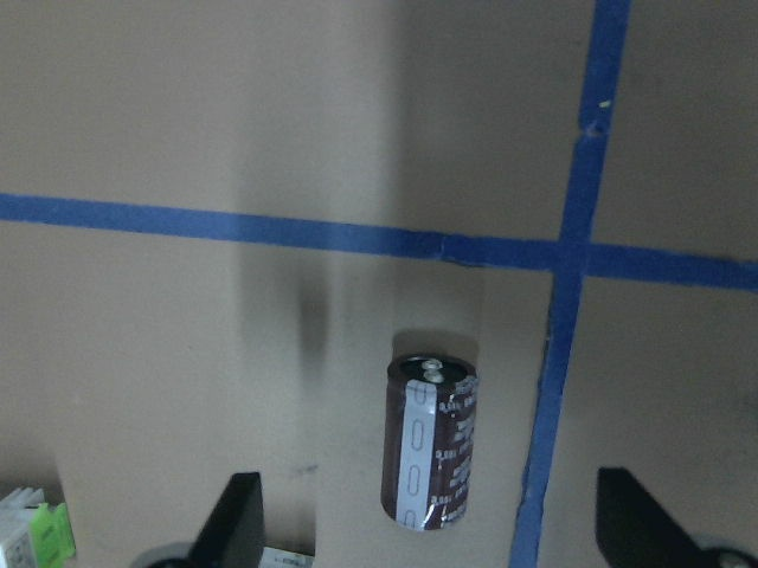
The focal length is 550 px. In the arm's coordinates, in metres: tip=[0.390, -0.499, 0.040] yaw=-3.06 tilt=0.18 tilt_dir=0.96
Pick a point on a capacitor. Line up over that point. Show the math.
Capacitor: pixel (431, 440)
Spot straight below the gripper: (426, 463)
Error right in the picture ≈ 0.002 m
Error up in the picture ≈ 0.008 m
Picture right, in the arm's axes = (cos(yaw), sin(yaw)) = (cos(-3.06), sin(-3.06)) = (-0.997, -0.082)
Picture up, in the arm's axes = (-sin(yaw), cos(yaw)) = (0.082, -0.997)
Move = error right × picture right + error up × picture up = 0.002 × (-0.997, -0.082) + 0.008 × (0.082, -0.997) = (-0.001, -0.008) m
New position = tip + move = (0.390, -0.499) + (-0.001, -0.008) = (0.389, -0.507) m
Length of the move = √((-0.001)² + (-0.008)²) = 0.008 m
Lined up before moving (within 0.02 m)? 0.008 < 0.02, so yes
